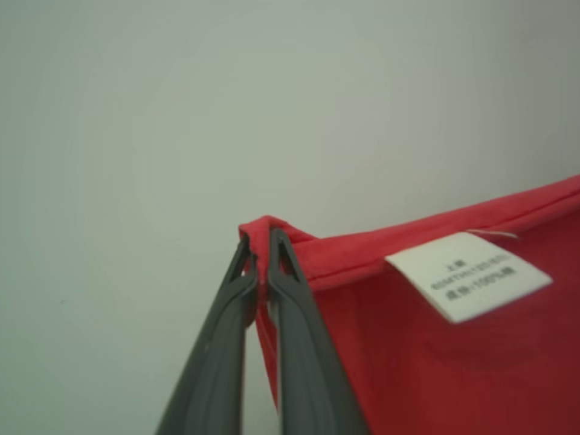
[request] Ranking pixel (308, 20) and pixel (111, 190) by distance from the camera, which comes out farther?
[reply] Pixel (308, 20).
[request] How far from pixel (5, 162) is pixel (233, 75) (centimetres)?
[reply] Approximately 32.0 cm.
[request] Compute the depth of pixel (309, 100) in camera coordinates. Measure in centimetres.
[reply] Approximately 43.9 cm.
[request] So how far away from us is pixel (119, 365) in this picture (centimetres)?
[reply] Approximately 37.3 cm.
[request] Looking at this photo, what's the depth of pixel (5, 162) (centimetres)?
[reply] Approximately 32.5 cm.
